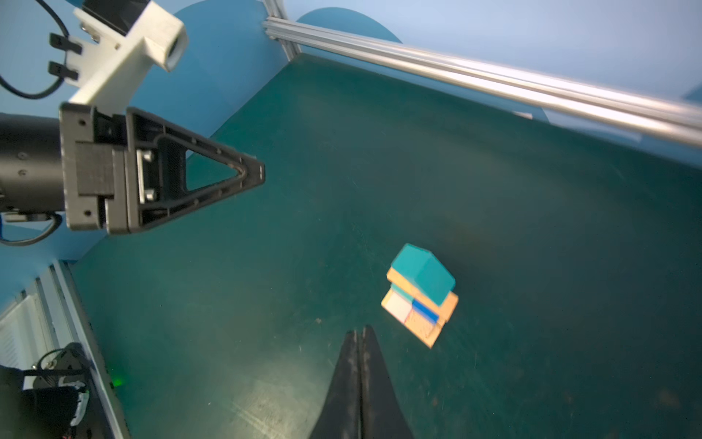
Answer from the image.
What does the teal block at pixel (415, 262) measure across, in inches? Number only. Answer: 1.2
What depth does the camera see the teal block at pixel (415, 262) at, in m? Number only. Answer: 0.233
